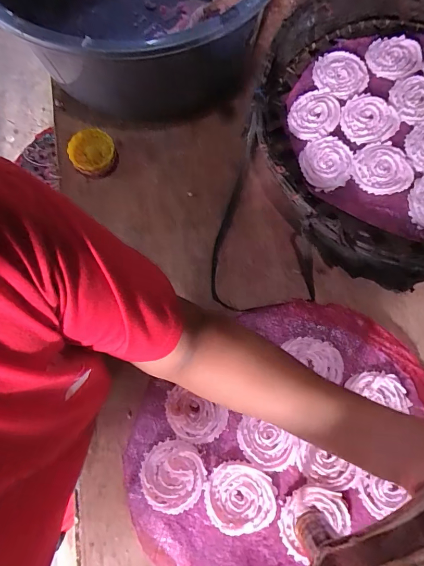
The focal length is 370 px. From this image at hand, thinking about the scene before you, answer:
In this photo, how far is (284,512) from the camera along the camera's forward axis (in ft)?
1.367

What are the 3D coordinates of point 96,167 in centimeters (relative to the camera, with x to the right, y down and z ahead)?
(-16.0, -16.0, 51.0)

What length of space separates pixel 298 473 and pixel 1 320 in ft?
1.215

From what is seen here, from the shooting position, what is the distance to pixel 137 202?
52.5cm

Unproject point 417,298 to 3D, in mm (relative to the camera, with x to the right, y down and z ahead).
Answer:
(268, 21, 482)

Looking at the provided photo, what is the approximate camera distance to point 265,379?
0.352 m

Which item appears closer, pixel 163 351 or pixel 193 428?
pixel 163 351

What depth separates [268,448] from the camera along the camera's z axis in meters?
0.434

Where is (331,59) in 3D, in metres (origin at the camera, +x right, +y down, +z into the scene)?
(0.176, -0.328, 0.544)

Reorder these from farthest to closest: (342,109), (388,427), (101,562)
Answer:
(342,109)
(101,562)
(388,427)

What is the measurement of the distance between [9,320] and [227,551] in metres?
0.364

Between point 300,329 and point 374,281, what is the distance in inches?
4.59

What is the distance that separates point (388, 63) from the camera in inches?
21.14

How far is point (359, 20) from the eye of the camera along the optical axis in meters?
0.583

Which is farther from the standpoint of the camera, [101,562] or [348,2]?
[348,2]

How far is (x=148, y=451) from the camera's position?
430mm

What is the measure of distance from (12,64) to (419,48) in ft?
5.679

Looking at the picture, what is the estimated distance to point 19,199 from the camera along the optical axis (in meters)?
0.200

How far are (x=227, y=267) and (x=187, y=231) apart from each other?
7.7 cm

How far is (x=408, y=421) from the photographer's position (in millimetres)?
319

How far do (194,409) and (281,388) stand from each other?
0.138m

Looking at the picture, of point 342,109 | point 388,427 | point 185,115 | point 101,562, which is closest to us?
point 388,427

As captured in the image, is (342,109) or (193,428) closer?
(193,428)
